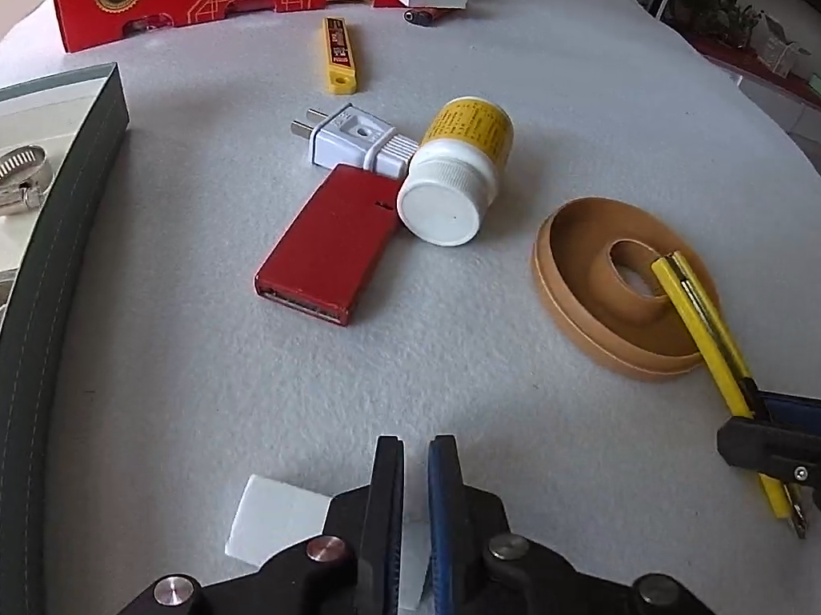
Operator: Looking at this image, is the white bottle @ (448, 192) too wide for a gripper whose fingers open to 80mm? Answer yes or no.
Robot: No
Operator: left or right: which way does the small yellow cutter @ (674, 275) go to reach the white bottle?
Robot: Left
